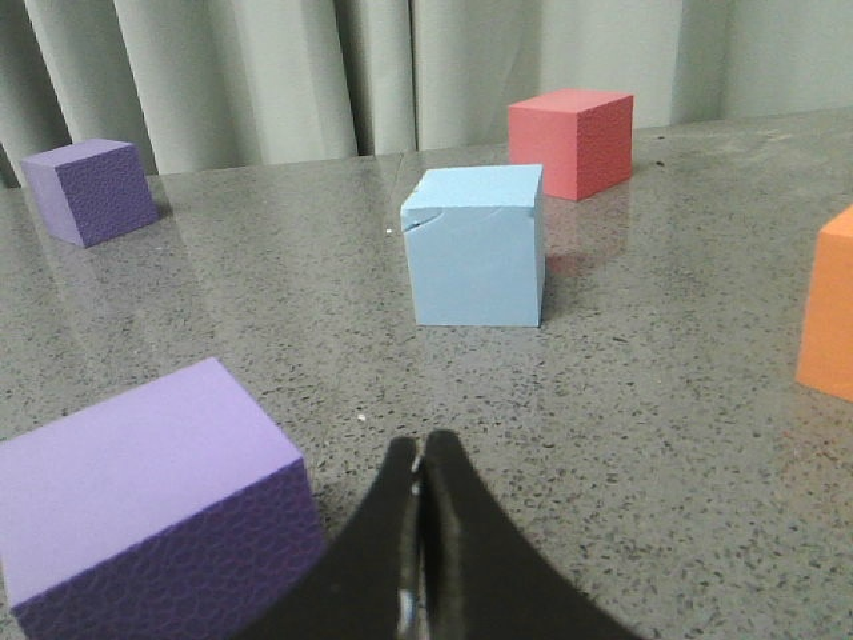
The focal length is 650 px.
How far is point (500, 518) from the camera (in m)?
0.09
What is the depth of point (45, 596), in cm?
12.6
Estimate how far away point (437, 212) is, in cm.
29.4
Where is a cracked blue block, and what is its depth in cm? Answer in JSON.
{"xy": [475, 246], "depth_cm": 29.7}
